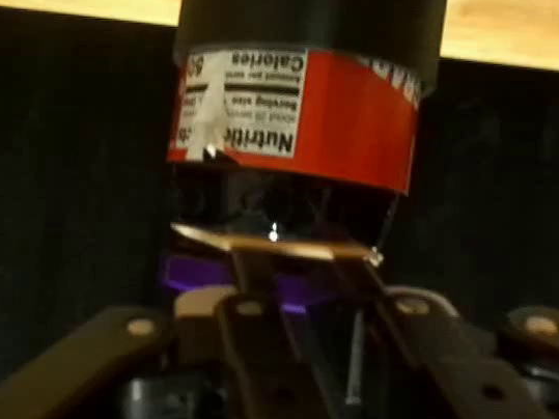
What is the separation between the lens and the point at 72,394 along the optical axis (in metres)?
0.10

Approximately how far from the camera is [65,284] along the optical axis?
74.2cm

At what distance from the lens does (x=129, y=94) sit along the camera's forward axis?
0.74m

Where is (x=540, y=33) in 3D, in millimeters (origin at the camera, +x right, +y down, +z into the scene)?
(133, -92, 420)

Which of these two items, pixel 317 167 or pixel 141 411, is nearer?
pixel 141 411

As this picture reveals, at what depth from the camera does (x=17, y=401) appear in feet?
0.32

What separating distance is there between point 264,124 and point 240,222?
27 millimetres

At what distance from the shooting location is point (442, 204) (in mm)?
754

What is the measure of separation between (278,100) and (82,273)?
1.895ft

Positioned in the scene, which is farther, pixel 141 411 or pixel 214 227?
pixel 214 227

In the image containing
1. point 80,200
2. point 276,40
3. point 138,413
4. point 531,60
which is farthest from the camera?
point 80,200

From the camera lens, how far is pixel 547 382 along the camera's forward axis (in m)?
0.12

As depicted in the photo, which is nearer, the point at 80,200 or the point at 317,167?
the point at 317,167

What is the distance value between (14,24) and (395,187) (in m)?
0.63

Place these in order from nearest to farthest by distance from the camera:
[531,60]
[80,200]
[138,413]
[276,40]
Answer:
[138,413], [276,40], [531,60], [80,200]

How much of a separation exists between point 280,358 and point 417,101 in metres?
0.14

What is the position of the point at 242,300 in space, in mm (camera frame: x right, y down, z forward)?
(-7, 15, 130)

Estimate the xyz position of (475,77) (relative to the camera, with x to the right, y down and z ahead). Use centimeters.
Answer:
(18.1, -12.6, 75.5)

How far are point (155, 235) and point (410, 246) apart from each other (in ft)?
0.80

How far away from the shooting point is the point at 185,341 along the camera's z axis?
12.5cm

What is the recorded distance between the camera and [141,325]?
118 mm

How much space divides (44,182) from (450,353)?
68.3 centimetres

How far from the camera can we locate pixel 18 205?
0.74 m
